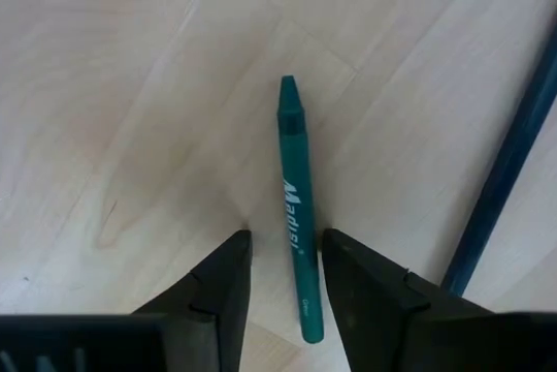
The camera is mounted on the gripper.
Under 70 millimetres from my fingertips to the green pen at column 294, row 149? Answer in JSON.
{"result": true}

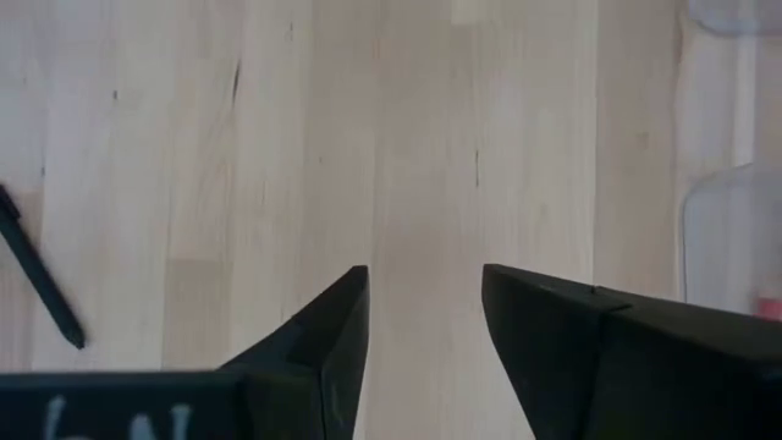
Under 600 millimetres from my fingertips to the dark pencil? Answer in JSON.
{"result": true}

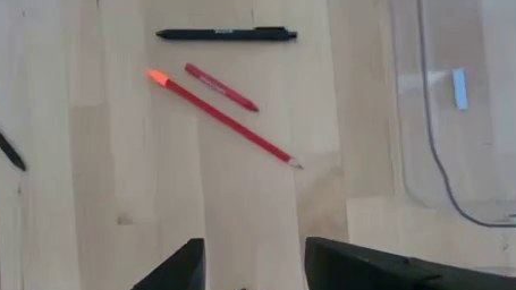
Under 400 millimetres from my fingertips to the orange cap? Answer in JSON.
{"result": true}

